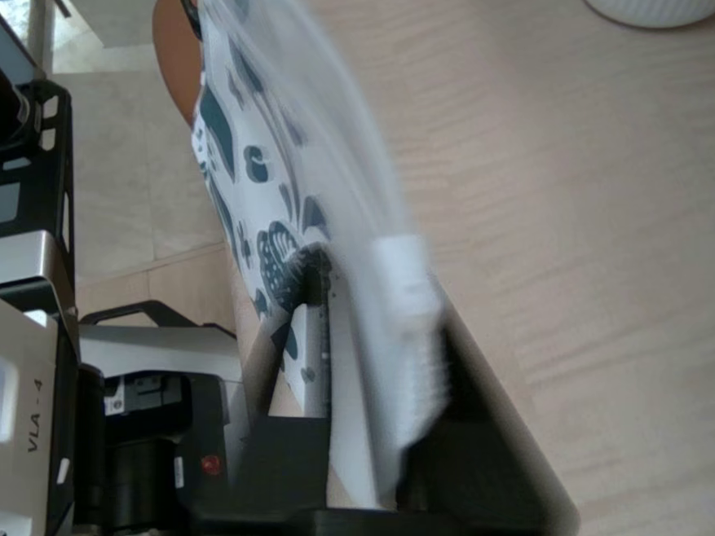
How far does the point at (584, 278) lie from the point of view of this shot?

10.3 inches

What's the z-distance of the point at (656, 522) from the camera?

8.2 inches

Please report the distance between the lens and the point at (646, 414).

8.9 inches

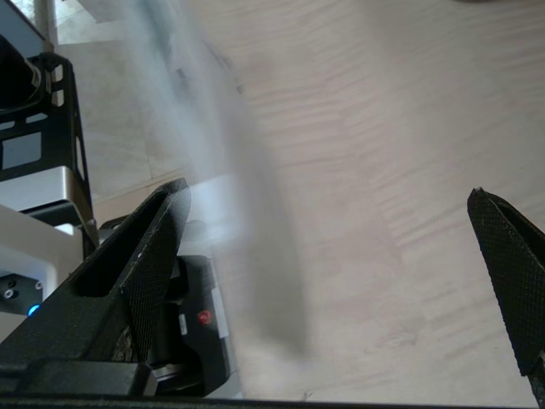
How far does the printed bag seen at (230, 170) lie from the point of view of this shot?

11.5 inches

What's the z-distance of the point at (21, 263) from the camera?

15.9 inches

Please report the distance between the lens and the counter seen at (418, 113).

11.0 inches

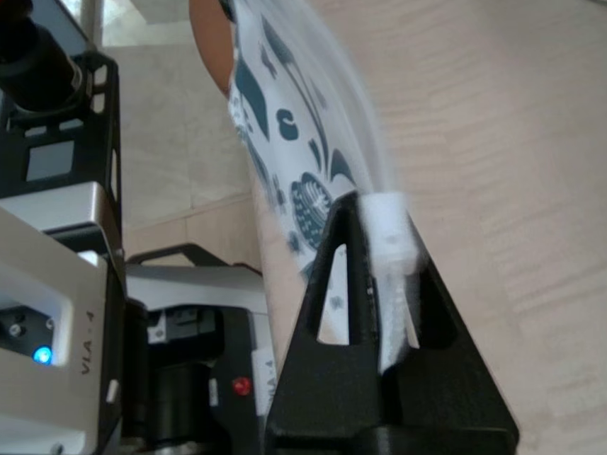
How far does the point at (58, 406) lie from the point of view of this shot?

15.2 inches

What's the z-distance of the point at (603, 411) from the camera?

7.7 inches

Please report the distance between the lens and the point at (59, 257).

16.7 inches

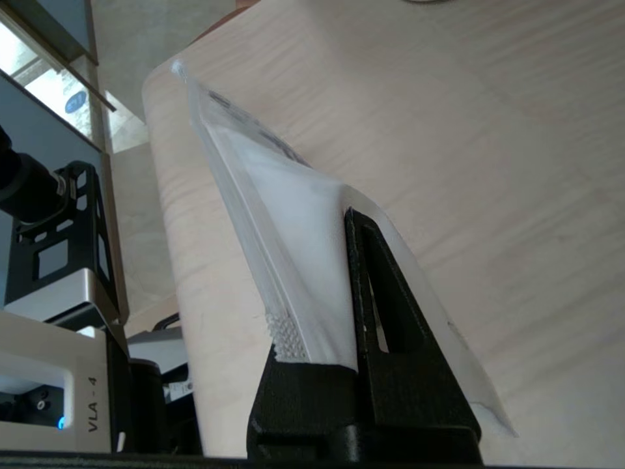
How far does the white housing seen at (4, 372) lie from the point of view of this shot?

16.0 inches

What's the z-distance of the point at (146, 290) from the camera?

53.5 inches

Please report the distance between the lens and the point at (359, 156).

11.0 inches

